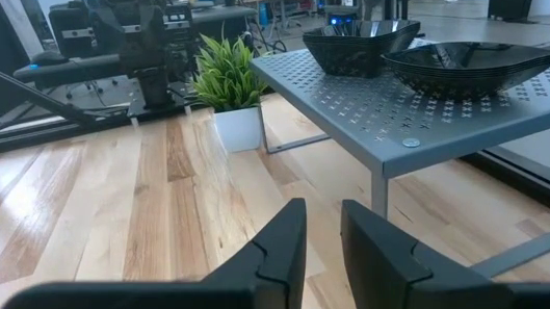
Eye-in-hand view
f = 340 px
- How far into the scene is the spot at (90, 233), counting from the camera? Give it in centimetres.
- 38.8 cm
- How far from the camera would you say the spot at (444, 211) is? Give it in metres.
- 0.330 m
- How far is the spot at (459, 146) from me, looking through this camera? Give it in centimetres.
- 18.4 cm
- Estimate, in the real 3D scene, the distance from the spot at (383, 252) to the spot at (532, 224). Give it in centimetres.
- 31.6 cm
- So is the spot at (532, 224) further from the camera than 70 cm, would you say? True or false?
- false
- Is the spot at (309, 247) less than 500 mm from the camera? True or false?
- true
